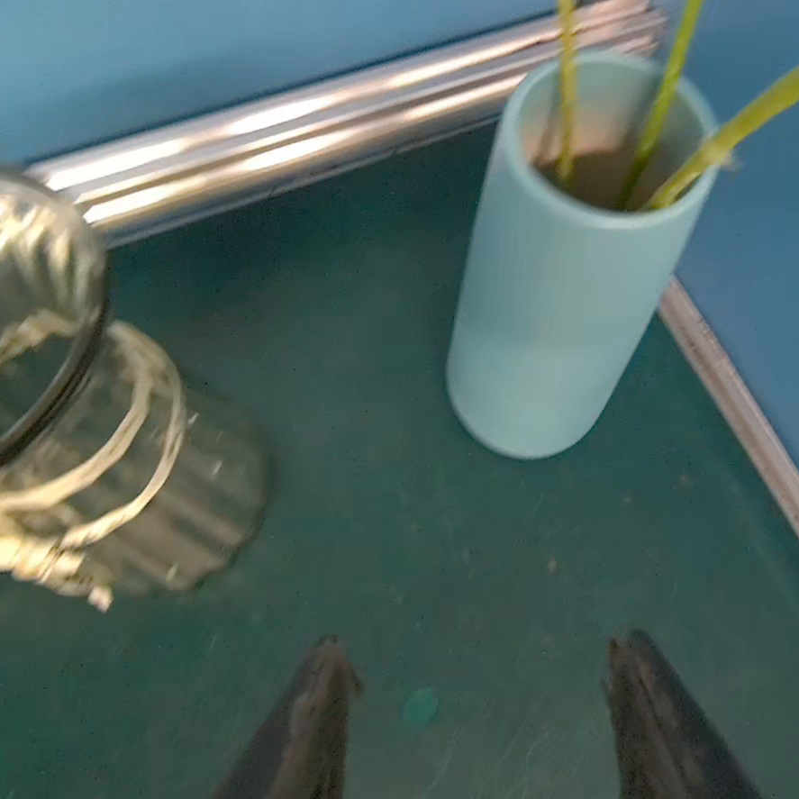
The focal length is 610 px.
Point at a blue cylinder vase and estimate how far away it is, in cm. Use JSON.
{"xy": [567, 274], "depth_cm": 20.5}
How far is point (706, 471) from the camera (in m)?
0.381
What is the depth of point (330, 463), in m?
0.364
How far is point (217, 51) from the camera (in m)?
0.338
